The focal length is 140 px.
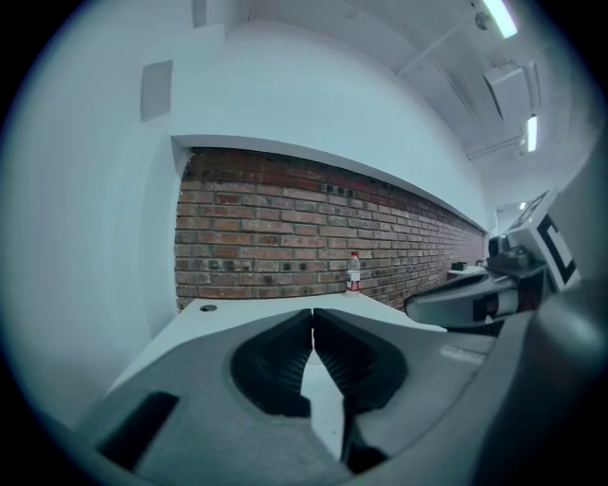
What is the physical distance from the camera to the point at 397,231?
898 millimetres

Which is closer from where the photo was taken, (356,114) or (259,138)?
(259,138)

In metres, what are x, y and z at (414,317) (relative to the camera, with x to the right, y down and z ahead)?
(0.109, 0.076, 0.115)

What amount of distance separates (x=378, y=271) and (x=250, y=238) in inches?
29.58

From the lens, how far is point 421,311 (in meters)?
0.111

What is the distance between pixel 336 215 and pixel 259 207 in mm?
390

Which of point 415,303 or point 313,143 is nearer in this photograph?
point 415,303

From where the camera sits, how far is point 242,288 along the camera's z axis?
577 millimetres

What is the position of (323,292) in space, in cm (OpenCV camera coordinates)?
(8.5, 25.7, 70.1)

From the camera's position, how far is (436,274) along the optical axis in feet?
3.608

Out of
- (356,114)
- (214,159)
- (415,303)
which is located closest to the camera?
(415,303)

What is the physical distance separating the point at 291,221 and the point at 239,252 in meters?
0.269

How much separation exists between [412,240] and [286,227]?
37.95 inches

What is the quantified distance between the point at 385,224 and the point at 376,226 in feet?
0.272

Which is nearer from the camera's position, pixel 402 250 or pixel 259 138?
pixel 259 138

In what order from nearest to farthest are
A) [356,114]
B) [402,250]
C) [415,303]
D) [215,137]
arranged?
[415,303] → [215,137] → [356,114] → [402,250]

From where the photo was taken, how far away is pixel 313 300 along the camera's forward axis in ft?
2.064

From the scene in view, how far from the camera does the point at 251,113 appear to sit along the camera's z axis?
0.456 metres

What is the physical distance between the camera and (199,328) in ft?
1.051

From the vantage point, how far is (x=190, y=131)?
0.379m

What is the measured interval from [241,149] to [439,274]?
1900 mm

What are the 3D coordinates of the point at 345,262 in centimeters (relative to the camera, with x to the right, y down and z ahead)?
(20.6, 10.8, 74.7)

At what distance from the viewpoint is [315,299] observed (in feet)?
2.110
